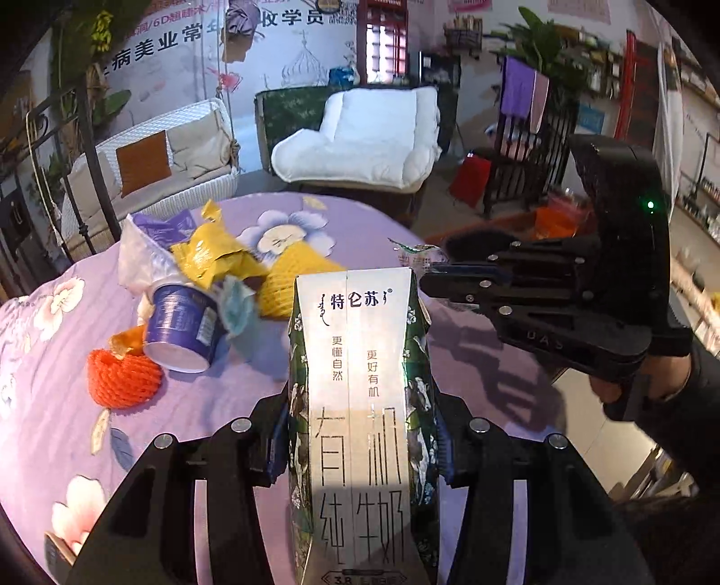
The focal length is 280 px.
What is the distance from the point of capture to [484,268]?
0.158 m

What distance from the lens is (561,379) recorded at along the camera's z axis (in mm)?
195

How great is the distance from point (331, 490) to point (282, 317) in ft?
0.706

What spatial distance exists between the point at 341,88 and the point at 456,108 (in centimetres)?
129.6

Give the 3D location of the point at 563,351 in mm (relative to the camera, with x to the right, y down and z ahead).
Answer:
(86, 21, 93)

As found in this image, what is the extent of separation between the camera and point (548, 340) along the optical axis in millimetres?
98

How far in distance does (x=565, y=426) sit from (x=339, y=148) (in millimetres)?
1491

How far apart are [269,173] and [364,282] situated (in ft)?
7.600

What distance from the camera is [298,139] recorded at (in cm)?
115.9

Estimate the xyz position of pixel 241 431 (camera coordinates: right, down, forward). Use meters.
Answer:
(-0.036, 0.039, 0.072)

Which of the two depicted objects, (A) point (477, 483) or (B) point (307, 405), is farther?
(B) point (307, 405)

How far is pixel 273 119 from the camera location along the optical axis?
168.6 cm

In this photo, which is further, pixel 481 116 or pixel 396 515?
pixel 481 116

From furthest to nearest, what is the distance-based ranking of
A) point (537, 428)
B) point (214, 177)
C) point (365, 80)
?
1. point (365, 80)
2. point (214, 177)
3. point (537, 428)

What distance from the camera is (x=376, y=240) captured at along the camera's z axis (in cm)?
34.8

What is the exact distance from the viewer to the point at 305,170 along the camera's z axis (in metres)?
1.136

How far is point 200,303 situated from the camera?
204 mm
